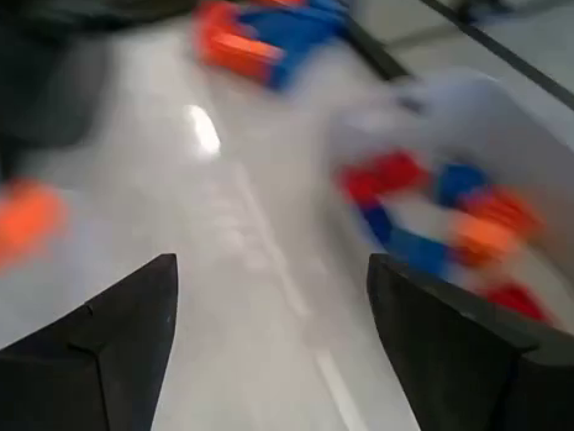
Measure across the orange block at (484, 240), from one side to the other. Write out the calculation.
Actual size ~ 3.2 cm
Opposite edges: (478, 267), (489, 221)
Size in the image = sqrt((489 - 478)**2 + (267 - 221)**2) = 47 px
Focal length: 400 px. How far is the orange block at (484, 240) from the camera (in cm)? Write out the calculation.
Distance from the camera = focal length * actual size / size in the image = 400 * 3.2 / 47 = 27.2 cm
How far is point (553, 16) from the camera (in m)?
1.817
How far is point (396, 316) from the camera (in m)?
0.090
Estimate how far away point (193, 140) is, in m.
0.409
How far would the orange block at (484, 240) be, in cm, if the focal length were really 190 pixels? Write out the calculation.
Distance from the camera = focal length * actual size / size in the image = 190 * 3.2 / 47 = 12.9 cm
